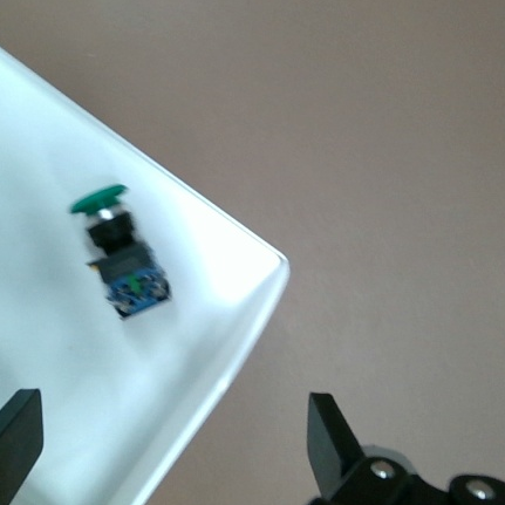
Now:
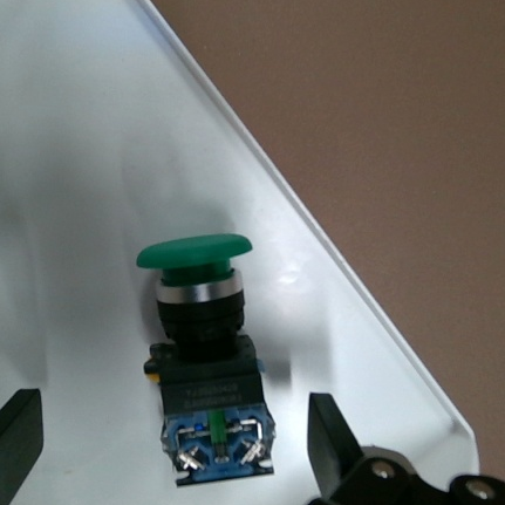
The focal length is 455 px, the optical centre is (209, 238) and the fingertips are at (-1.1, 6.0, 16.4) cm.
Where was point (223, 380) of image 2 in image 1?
[129, 258]
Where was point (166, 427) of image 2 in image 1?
[107, 290]
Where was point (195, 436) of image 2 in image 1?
[123, 291]
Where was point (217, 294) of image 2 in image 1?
[114, 215]
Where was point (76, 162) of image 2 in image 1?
[26, 174]
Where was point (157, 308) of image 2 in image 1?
[88, 233]
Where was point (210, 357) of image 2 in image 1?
[119, 248]
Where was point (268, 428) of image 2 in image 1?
[161, 276]
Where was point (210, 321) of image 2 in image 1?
[114, 229]
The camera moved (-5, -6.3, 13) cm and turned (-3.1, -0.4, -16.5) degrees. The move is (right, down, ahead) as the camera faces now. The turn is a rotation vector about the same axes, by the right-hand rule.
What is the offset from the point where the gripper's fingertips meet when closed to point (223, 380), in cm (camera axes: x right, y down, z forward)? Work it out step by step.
Same point in image 1: (129, 258)
Lens distortion: small
Without the rotation = (129, 258) rotated by (3.1, 0.4, 16.5) degrees = (133, 211)
Parallax in y = 211 - 380 = -169 px
Pixels from centre = 211 - 238 = -27 px
Depth = (focal length * move down - pixels from centre * move ahead) / parallax = (455 * (-6.3) - (-27) * 13) / (-169) = (-2866.5 - (-351)) / (-169) = -2515.5 / (-169) = 14.9 cm
Right of the camera = (x - centre x) * depth / focal length = (223 - 209) * 14.9 / 455 = 0.5 cm
Down from the camera = (y - centre y) * depth / focal length = (380 - 238) * 14.9 / 455 = 4.7 cm
Offset = (right, down, depth) - fingertips = (0.5, 4.7, 14.9) - (-1.1, 6.0, 16.4) = (1.6, -1.3, -1.5) cm
Between the fingers? maybe
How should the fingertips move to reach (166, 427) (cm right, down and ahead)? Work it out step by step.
Same point in image 1: (107, 290)
Lens distortion: small
Without the rotation = (107, 290) rotated by (3.1, 0.4, 16.5) degrees = (104, 235)
Parallax in y = 235 - 427 = -192 px
Pixels from centre = 235 - 238 = -3 px
Depth = (focal length * move down - pixels from centre * move ahead) / parallax = (455 * (-6.3) - (-3) * 13) / (-192) = (-2866.5 - (-39)) / (-192) = -2827.5 / (-192) = 14.7 cm
Right of the camera = (x - centre x) * depth / focal length = (166 - 209) * 14.7 / 455 = -1.4 cm
Down from the camera = (y - centre y) * depth / focal length = (427 - 238) * 14.7 / 455 = 6.1 cm
Offset = (right, down, depth) - fingertips = (-1.4, 6.1, 14.7) - (-1.1, 6.0, 16.4) = (-0.3, 0.1, -1.7) cm
Between the fingers? yes
